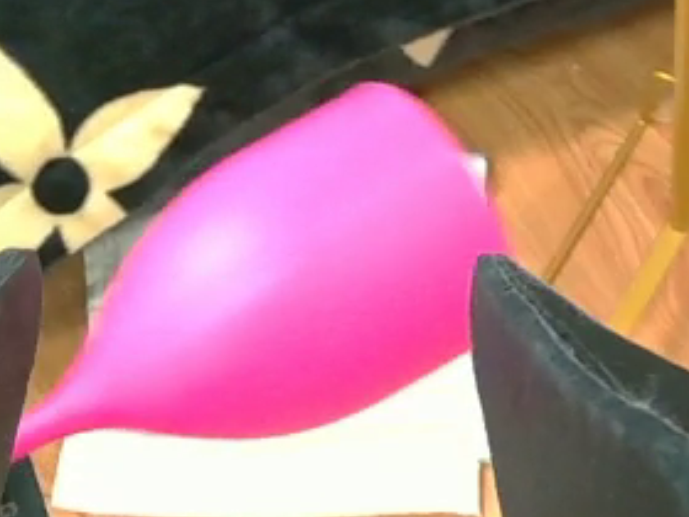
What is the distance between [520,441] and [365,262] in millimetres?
118

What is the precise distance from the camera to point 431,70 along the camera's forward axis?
0.549 meters

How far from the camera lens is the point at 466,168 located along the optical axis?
0.246m

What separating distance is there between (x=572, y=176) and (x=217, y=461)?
0.818 ft

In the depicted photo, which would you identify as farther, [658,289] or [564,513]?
[658,289]

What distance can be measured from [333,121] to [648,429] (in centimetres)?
18.2

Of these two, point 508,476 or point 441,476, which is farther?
point 441,476

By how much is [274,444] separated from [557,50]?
0.293m

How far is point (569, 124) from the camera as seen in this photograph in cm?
56.3

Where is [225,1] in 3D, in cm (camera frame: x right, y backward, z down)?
(-5.9, -45.9, -12.7)

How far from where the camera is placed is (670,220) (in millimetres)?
459

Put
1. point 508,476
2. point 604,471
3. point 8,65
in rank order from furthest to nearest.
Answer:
point 8,65 → point 508,476 → point 604,471

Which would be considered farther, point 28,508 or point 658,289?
point 28,508

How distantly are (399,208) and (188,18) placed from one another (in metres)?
0.260

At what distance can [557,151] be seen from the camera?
556 millimetres

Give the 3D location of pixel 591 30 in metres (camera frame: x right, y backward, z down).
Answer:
(0.153, -0.589, -0.141)

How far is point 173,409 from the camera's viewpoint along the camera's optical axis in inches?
9.42

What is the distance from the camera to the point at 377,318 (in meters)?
0.242

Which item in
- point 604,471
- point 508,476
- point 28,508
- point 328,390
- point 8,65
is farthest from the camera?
point 28,508

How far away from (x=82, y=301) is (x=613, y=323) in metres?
0.314

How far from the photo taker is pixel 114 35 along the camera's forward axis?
46.1 centimetres

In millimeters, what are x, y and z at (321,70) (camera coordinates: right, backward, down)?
(-12, -481, -96)

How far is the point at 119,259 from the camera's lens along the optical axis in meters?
0.565
